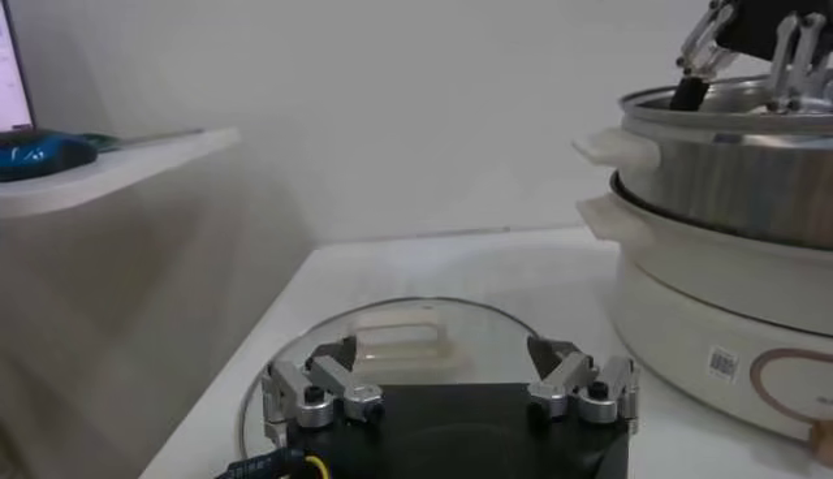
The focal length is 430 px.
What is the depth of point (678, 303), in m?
0.308
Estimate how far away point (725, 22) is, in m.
0.302
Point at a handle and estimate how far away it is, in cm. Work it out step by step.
Pixel: (614, 149)
Edges: (573, 145), (658, 150)
Size in the image = sqrt((658 - 573)**2 + (150 - 145)**2) = 85 px
Physical size ~ 6.5 cm
Distance = focal length * physical size / size in the image = 430 * 6.5 / 85 = 32.9 cm
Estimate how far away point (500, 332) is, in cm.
43.7
